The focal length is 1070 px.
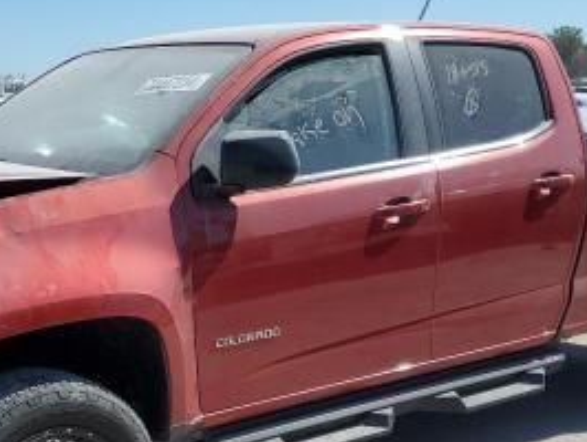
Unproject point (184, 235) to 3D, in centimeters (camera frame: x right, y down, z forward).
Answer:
(-37, 5, 359)

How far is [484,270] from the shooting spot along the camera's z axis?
4538 millimetres

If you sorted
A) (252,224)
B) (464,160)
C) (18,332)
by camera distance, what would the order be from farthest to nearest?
1. (464,160)
2. (252,224)
3. (18,332)

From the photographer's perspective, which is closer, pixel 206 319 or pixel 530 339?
pixel 206 319

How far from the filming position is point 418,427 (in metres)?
5.45

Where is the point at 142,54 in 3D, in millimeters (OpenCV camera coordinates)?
(-636, -693, 4523)

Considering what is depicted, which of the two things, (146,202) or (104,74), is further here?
(104,74)

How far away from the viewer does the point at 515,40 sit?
5.09m

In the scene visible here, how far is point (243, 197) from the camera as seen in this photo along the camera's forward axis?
3.77 m

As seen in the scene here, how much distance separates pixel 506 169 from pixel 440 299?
66 centimetres

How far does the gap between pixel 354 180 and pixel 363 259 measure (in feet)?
0.99

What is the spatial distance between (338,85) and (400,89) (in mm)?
290

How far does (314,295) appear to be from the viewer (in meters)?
3.93

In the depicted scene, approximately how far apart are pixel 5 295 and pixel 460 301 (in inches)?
80.9

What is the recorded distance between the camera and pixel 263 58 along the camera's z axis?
4013mm

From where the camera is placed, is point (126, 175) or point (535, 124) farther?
point (535, 124)

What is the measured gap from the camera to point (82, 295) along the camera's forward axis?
129 inches

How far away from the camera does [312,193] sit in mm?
3960

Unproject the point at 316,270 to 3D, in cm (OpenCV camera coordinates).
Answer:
(8, 18, 393)

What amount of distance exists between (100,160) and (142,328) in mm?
647

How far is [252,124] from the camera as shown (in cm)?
396

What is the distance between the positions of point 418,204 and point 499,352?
928 millimetres

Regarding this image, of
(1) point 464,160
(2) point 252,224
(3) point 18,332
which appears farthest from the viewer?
(1) point 464,160
